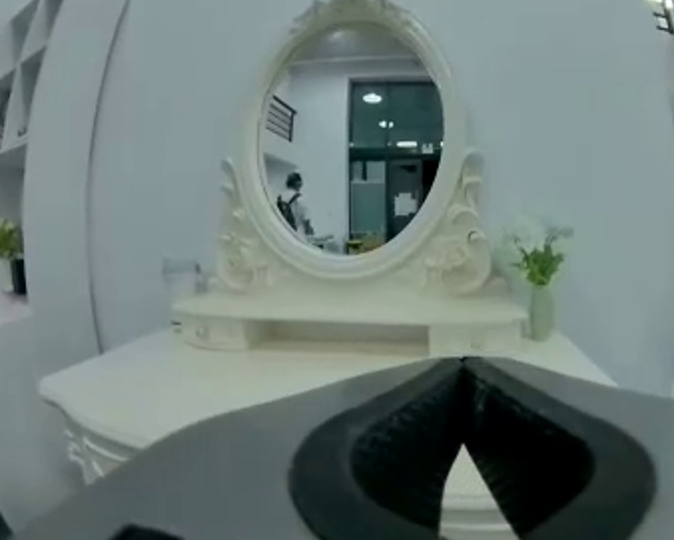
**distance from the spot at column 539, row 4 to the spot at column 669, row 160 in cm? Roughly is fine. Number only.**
58

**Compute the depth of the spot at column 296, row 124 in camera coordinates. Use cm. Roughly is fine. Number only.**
72

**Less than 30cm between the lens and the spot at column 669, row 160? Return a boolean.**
false

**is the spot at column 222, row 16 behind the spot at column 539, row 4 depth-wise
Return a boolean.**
true

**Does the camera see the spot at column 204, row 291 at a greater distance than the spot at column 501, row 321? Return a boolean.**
true

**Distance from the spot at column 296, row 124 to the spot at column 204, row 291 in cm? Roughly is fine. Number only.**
48

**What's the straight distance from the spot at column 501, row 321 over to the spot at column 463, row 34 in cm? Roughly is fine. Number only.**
69

